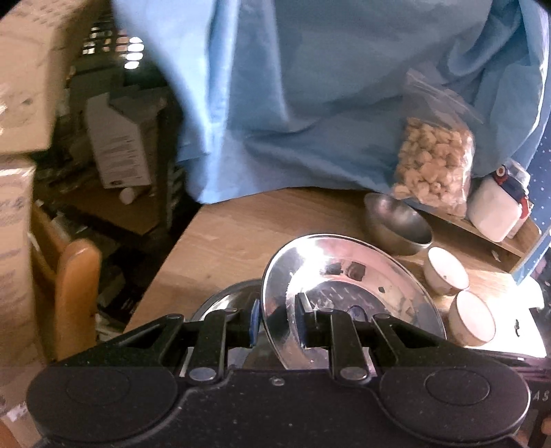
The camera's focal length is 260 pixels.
**Question:** The shiny steel plate near x=351, y=285 is how far from the camera? Reply in plain English.
**Answer:** About 0.189 metres.

**Question:** Quick check: how far is the shiny steel plate near x=351, y=285 from the white jar near x=496, y=206? Reply in plain English.
**Answer:** About 0.392 metres.

**Question:** In terms of depth, which comes first from the camera: the steel bowl near x=398, y=220 or the wooden table near x=234, y=234? Reply in plain English.
**Answer:** The wooden table, it seems.

**Question:** does the surface at x=475, y=202 exceed 0.29 metres in distance from the camera
True or false?
**Answer:** true

**Question:** What depth does the camera see the white jar near x=496, y=206 at? Reply in plain English.
**Answer:** Estimated at 0.345 metres.

**Question:** Now determine: the wooden chair near x=76, y=293 or the surface at x=444, y=133, which is farther from the camera? Reply in plain English.
**Answer:** Farther: the surface at x=444, y=133

**Question:** How far into the scene is the surface at x=346, y=47, counting from the camera? Reply in plain English.
**Answer:** Depth: 0.271 metres.

**Question:** nearer the camera? the surface at x=472, y=294 or the surface at x=309, y=251
Reply in plain English.
**Answer:** the surface at x=309, y=251

